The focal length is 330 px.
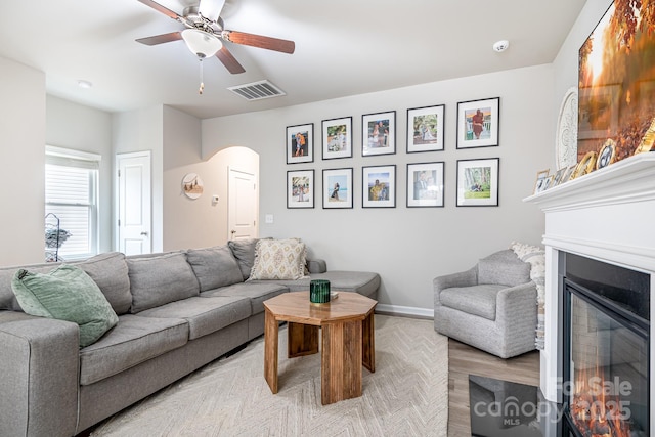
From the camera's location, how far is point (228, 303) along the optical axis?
2621 mm

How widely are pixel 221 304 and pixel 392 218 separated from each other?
222cm

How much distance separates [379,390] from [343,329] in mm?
507

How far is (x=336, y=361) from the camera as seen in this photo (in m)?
1.99

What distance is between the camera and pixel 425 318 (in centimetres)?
368

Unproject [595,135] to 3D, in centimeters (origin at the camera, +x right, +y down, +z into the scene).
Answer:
(163, -51, 201)

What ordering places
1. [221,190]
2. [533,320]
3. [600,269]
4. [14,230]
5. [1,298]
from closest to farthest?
1. [600,269]
2. [1,298]
3. [533,320]
4. [14,230]
5. [221,190]

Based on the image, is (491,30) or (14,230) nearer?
(491,30)

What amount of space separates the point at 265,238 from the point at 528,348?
10.1 feet

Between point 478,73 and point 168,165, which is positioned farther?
point 168,165

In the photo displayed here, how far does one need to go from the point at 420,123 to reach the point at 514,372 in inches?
104

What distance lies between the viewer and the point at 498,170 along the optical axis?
345cm

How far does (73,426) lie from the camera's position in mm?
1588

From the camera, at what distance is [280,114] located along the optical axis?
15.1 ft

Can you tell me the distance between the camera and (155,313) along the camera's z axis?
2.38m

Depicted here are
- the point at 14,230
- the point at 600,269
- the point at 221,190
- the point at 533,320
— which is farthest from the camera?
the point at 221,190

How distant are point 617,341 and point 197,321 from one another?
2.32m

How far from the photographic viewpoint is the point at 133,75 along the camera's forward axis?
3568 millimetres

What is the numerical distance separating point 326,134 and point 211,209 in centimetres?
239

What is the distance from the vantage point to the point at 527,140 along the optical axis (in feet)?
11.0

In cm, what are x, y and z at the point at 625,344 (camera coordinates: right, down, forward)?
(121, 51, 134)

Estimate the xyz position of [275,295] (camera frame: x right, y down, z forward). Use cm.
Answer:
(-51, 75, 323)

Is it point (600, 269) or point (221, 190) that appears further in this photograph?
point (221, 190)
